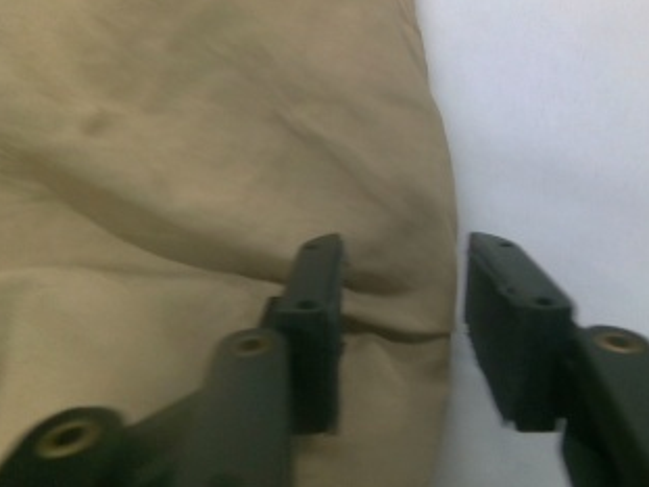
Question: What is the Euclidean distance between the spot at (493, 178) and the spot at (207, 164)? Measure in centimetres. No need to be exact.
Answer: 9 centimeters

Question: In terms of distance to the camera, which is greater: the spot at (311, 350) or the spot at (174, 233)?
Answer: The spot at (174, 233)

Question: Compute the depth of the spot at (493, 178) in camera coordinates. Measure in centimetres. No need to be exact.
Answer: 14 centimeters

